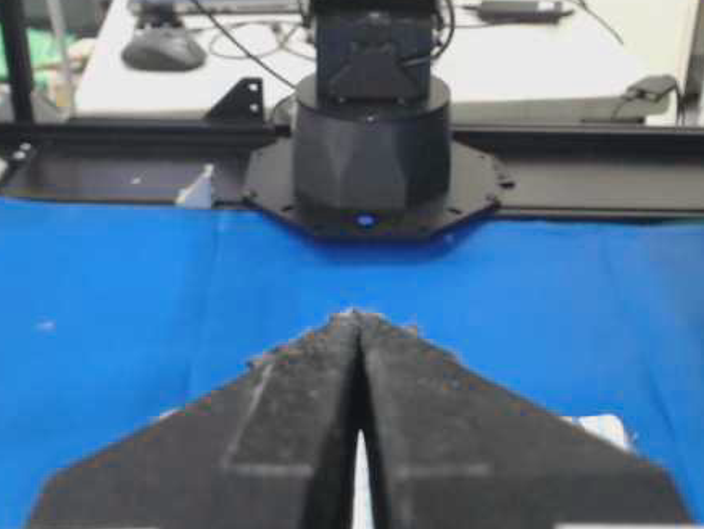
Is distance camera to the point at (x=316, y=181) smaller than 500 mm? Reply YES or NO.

NO

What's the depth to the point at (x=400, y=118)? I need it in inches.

around 29.9 in

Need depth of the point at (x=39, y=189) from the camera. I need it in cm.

around 83.9 cm

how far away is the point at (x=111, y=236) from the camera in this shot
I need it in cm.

around 77.0 cm

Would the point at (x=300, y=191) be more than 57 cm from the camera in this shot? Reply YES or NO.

YES

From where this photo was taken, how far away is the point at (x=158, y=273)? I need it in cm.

around 72.7 cm

